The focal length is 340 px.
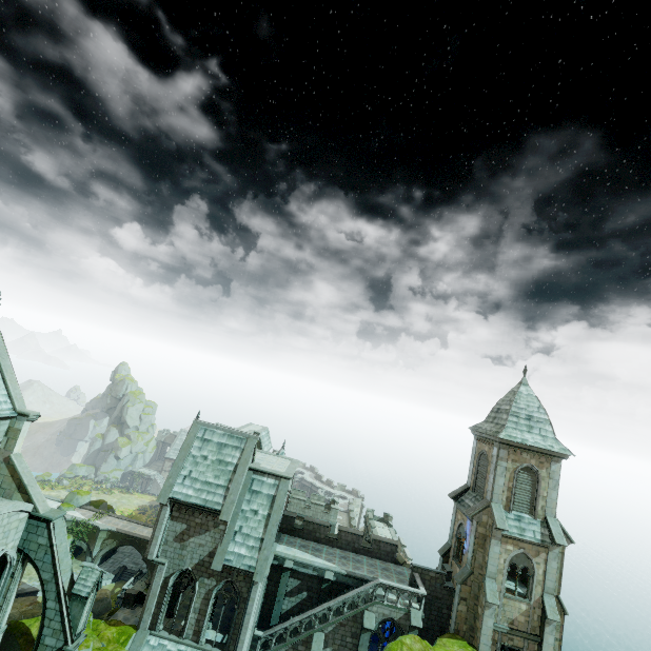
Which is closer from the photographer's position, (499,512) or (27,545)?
(27,545)

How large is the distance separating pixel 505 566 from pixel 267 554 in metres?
17.2

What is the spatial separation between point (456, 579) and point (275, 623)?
1433 cm

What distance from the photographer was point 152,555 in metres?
24.2

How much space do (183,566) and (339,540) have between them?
1324cm

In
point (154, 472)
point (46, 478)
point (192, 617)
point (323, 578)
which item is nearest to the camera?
point (192, 617)

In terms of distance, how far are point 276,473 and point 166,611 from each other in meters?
13.4

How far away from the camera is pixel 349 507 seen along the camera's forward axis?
66381 mm

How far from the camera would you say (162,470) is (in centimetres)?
7984

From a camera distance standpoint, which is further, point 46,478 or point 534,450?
point 46,478

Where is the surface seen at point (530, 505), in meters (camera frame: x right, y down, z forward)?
(15.68, 13.91, 25.46)

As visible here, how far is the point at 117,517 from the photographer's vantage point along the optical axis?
51.3 meters

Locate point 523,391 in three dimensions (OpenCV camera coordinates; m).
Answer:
(16.92, 5.83, 28.58)

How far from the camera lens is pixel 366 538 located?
44082 millimetres

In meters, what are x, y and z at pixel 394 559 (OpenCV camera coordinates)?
(6.22, 21.25, 30.04)

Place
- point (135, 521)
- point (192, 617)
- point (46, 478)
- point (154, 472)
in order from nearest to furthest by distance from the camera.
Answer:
point (192, 617) < point (135, 521) < point (46, 478) < point (154, 472)

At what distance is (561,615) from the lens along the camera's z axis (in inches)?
943

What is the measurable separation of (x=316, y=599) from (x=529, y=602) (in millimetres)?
15543

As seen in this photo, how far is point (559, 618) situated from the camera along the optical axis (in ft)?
78.5

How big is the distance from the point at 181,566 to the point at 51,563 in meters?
8.13

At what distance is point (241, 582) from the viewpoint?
24.0m

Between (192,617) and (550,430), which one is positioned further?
(550,430)

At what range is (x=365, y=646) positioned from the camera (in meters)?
23.3
